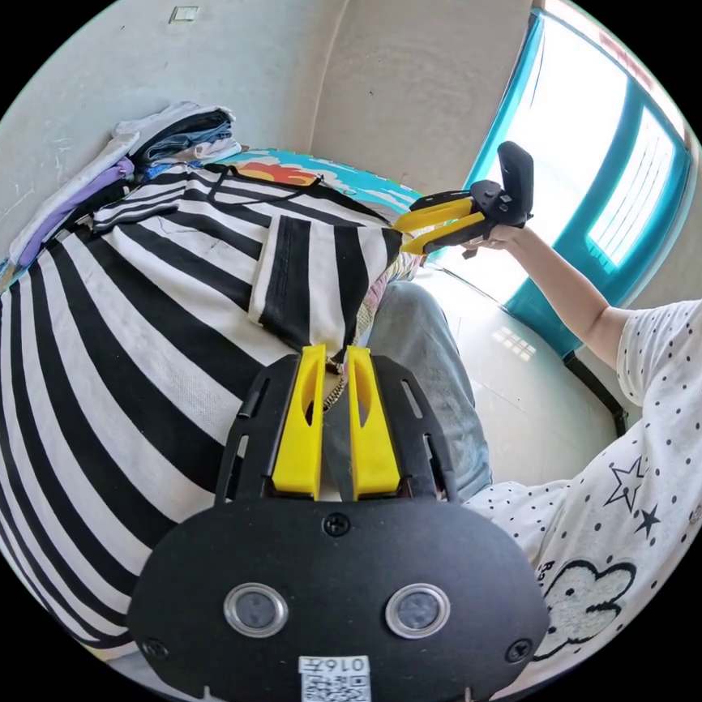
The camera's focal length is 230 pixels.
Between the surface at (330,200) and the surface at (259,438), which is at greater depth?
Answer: surface at (330,200)
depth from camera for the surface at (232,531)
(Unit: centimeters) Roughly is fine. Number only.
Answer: 4
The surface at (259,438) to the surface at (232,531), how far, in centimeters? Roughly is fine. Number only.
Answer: 3
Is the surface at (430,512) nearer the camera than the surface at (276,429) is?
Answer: Yes
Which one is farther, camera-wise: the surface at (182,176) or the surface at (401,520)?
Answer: surface at (182,176)
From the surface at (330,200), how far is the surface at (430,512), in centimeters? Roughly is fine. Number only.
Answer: 60
